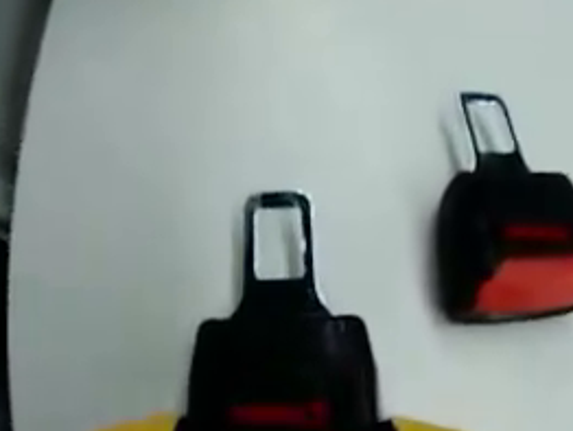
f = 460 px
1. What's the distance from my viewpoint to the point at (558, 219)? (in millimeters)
124 mm, roughly.
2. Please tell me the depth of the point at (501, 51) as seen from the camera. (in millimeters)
That's 199 mm.
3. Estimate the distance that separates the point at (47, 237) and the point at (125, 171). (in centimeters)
Estimated: 4.1 cm.
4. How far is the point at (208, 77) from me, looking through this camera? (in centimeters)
Maybe 19.4 cm.
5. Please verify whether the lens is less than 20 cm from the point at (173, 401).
yes
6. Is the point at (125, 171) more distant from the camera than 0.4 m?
no
